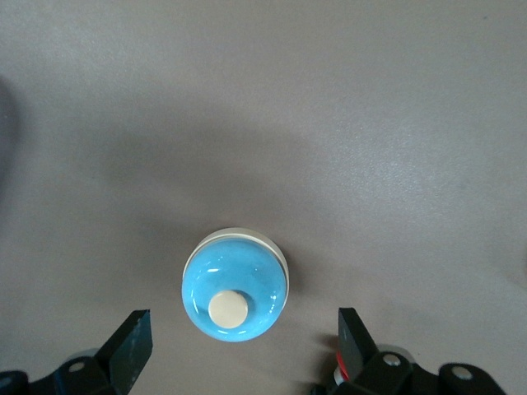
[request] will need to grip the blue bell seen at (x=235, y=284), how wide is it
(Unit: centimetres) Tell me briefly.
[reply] The physical width of the blue bell seen at (x=235, y=284) comes out to 5.6 cm.
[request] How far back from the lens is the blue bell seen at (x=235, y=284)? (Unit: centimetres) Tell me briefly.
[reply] In camera coordinates, the blue bell seen at (x=235, y=284) has a depth of 15.8 cm.
